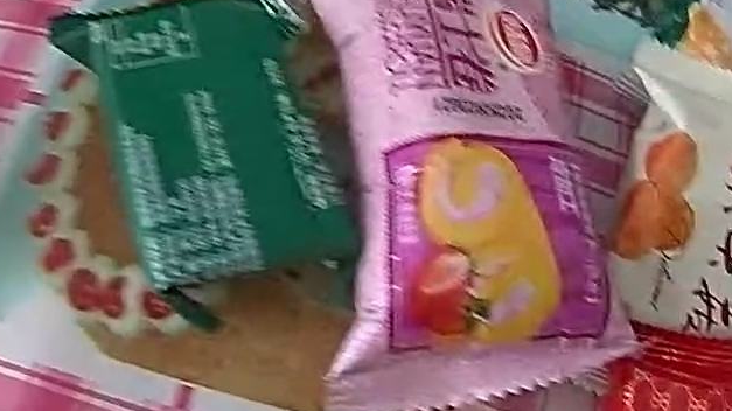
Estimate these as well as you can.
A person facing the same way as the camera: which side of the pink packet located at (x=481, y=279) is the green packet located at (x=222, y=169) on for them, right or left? left
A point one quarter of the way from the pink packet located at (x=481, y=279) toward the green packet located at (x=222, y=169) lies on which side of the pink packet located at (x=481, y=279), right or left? left
